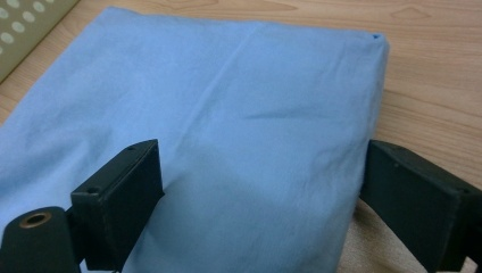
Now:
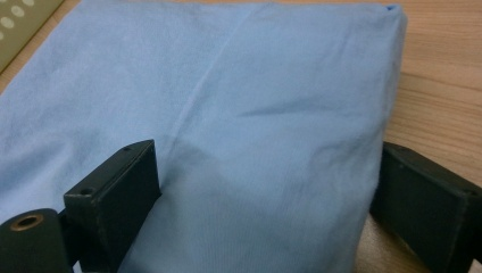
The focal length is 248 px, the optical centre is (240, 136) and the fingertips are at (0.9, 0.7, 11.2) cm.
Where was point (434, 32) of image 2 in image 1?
[413, 56]
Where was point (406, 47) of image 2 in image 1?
[388, 69]
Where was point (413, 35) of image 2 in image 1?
[395, 58]
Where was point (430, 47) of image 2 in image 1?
[409, 69]
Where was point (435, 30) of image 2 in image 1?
[413, 54]
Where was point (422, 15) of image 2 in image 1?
[403, 41]
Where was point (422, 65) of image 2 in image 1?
[401, 84]
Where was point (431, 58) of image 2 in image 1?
[409, 78]
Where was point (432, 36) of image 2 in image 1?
[411, 60]
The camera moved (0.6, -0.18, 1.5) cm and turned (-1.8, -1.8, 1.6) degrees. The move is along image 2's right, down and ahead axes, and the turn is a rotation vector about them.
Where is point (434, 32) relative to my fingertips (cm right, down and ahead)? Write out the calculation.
In image 1: (413, 56)
Lens distortion: small
Without the rotation = (413, 56) rotated by (1.8, 1.8, -1.6) degrees = (424, 40)
Parallax in x = 424 − 434 = -10 px
Pixels from centre = 424 − 240 = 184 px
Depth = (focal length × move right − pixels from centre × move ahead) ÷ parallax = (248 × 0.6 − 184 × 1.5) ÷ (-10) = (148.8 − 276) ÷ (-10) = -127.2 ÷ (-10) = 12.7 cm
Right of the camera ≈ 10.1 cm
Down from the camera ≈ -5.4 cm
Offset = (right, down, depth) − fingertips = (10.1, -5.4, 12.7) − (0.9, 0.7, 11.2) = (9.2, -6.1, 1.5) cm
Between the fingers? no
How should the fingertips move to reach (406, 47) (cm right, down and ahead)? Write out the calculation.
In image 1: (388, 69)
Lens distortion: small
Without the rotation = (388, 69) rotated by (1.8, 1.8, -1.6) degrees = (398, 55)
Parallax in x = 398 − 406 = -8 px, too small to triangulate
Depth ≈ 12.4 cm
Right of the camera = (x − centre x) × depth ÷ focal length = (406 − 240) × 12.4 ÷ 248 = 8.3 cm
Down from the camera = (y − centre y) × depth ÷ focal length = (47 − 136) × 12.4 ÷ 248 = -4.5 cm
Offset = (right, down, depth) − fingertips = (8.3, -4.5, 12.4) − (0.9, 0.7, 11.2) = (7.4, -5.2, 1.2) cm
Between the fingers? no
